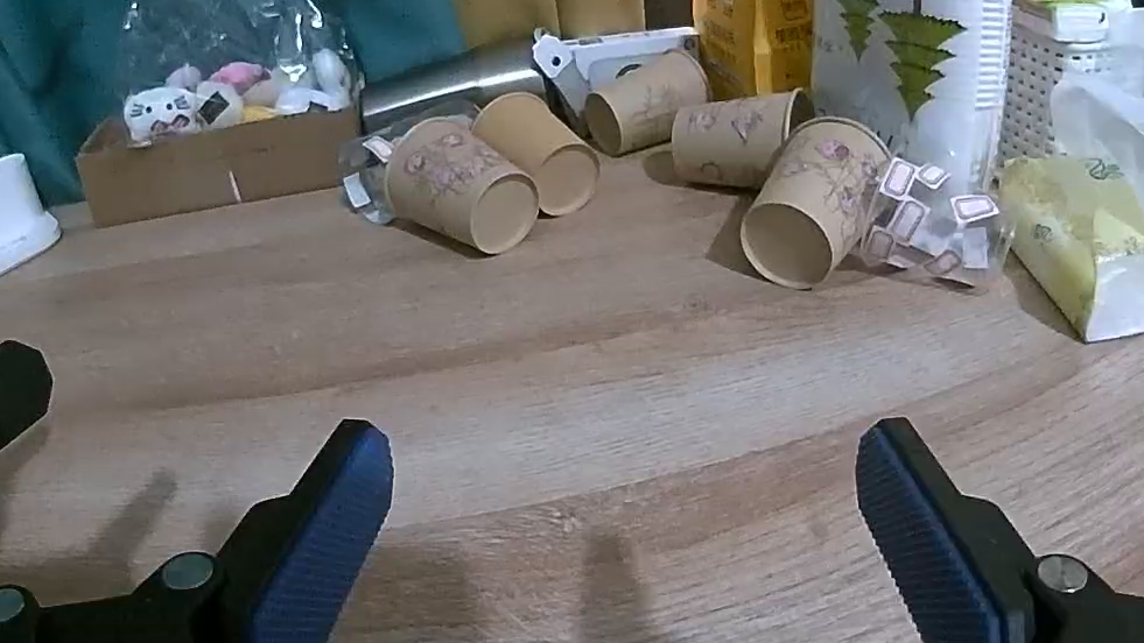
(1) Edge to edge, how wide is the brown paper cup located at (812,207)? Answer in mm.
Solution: 59 mm.
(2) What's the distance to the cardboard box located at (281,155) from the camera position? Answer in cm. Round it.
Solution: 52 cm.
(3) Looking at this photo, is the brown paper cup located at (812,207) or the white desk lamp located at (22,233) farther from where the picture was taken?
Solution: The white desk lamp.
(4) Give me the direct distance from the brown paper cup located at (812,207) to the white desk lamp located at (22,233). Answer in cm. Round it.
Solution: 62 cm.
